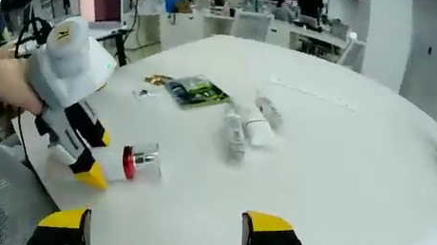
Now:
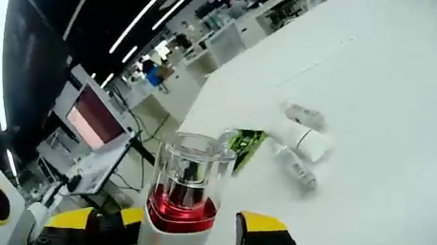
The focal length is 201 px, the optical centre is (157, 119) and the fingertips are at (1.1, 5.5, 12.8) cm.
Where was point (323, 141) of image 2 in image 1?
[270, 136]
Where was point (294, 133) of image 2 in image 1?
[251, 113]
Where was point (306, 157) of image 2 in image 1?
[248, 136]
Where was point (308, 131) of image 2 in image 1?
[262, 120]
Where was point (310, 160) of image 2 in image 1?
[250, 140]
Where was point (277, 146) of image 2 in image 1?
[231, 111]
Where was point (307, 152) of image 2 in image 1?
[251, 132]
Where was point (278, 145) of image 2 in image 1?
[232, 111]
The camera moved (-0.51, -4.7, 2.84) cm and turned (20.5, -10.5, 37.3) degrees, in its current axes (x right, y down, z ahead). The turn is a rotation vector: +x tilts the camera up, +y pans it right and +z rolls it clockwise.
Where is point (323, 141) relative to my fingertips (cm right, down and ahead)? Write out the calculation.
Match in image 1: (270, 136)
Lens distortion: too large to triangulate
Depth ≈ 22.0 cm
Right of the camera ≈ 24.4 cm
Down from the camera ≈ 3.2 cm
From the fingertips = (right, down, depth) − fingertips = (24.4, 3.2, 22.0) − (1.1, 5.5, 12.8) = (23.3, -2.3, 9.2) cm
Is that point where the fingertips would close? no
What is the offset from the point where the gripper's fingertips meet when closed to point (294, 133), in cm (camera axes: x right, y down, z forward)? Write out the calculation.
Match in image 1: (251, 113)
Lens distortion: too large to triangulate
Depth ≈ 27.3 cm
Right of the camera ≈ 22.4 cm
Down from the camera ≈ 2.3 cm
From the fingertips = (right, down, depth) − fingertips = (22.4, 2.3, 27.3) − (1.1, 5.5, 12.8) = (21.3, -3.2, 14.5) cm
Is that point where the fingertips would close? no
